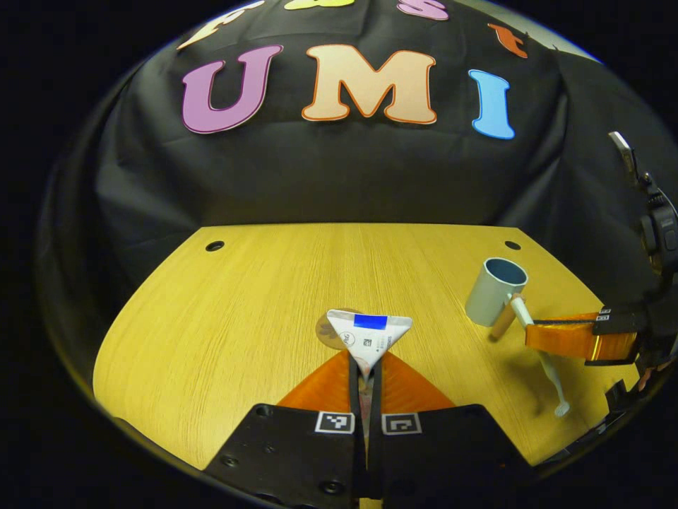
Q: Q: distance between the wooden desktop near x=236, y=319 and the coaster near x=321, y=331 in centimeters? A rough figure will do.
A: 15
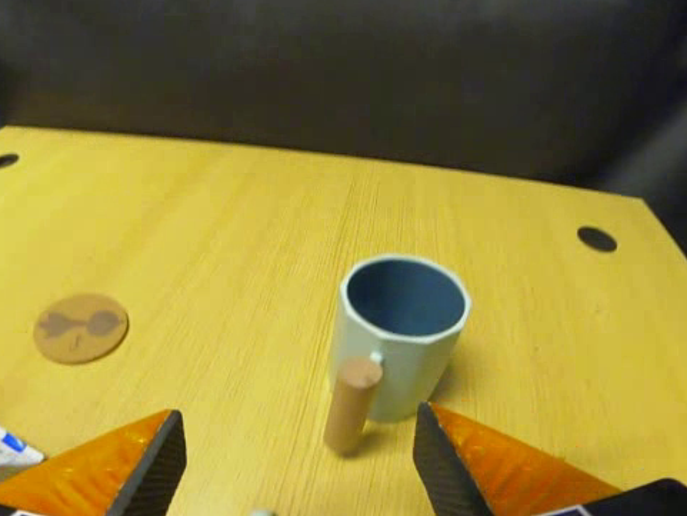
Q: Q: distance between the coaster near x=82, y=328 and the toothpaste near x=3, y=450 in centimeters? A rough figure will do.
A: 15
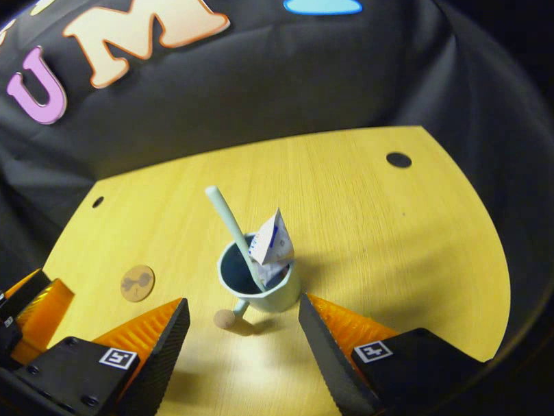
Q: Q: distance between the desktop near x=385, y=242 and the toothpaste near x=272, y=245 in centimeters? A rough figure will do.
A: 22
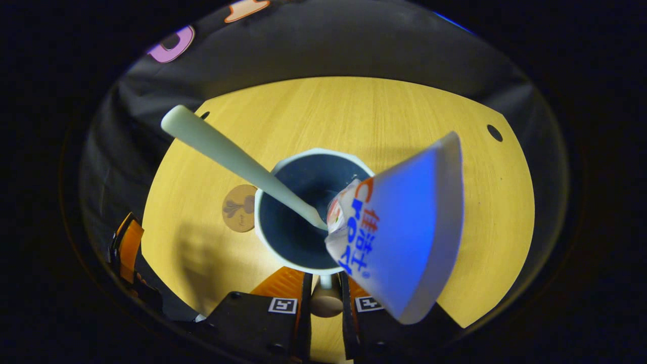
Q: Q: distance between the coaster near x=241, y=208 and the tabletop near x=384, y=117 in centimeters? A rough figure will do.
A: 29
